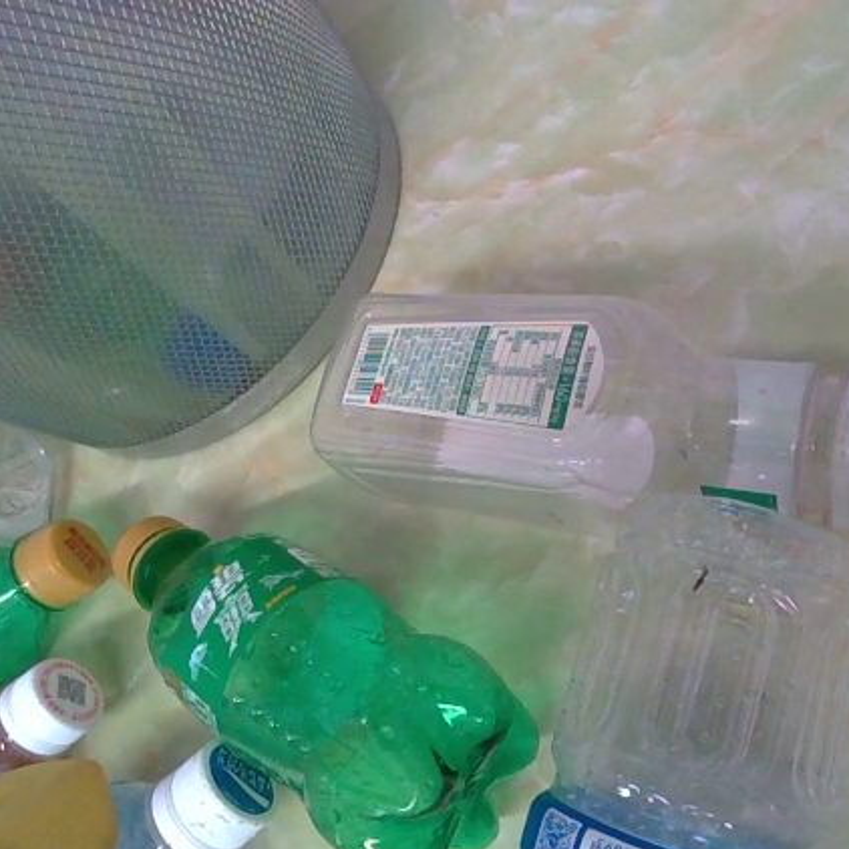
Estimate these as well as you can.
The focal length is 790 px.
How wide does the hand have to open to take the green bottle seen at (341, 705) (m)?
0.052 m
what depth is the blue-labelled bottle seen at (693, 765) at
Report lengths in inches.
6.1 in, roughly.
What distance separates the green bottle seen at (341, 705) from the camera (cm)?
That's 19.5 cm.
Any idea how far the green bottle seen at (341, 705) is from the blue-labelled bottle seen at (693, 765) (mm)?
approx 87 mm
